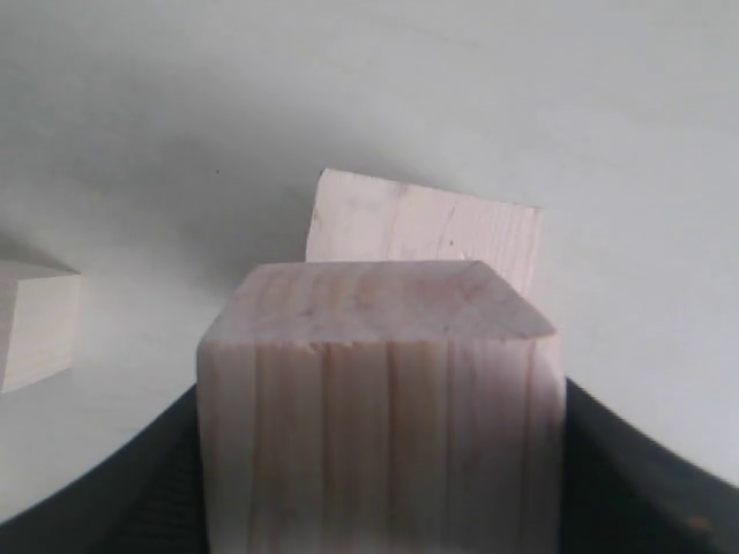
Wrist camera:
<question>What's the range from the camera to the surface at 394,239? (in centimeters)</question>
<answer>19.1 cm.</answer>
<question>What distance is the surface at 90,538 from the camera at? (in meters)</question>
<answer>0.065 m.</answer>
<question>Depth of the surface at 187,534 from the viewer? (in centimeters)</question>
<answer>8.7 cm.</answer>
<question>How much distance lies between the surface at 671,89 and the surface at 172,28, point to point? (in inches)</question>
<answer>9.3 in.</answer>
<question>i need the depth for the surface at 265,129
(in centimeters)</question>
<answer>27.4 cm.</answer>
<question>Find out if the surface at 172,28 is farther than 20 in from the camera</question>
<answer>No.</answer>
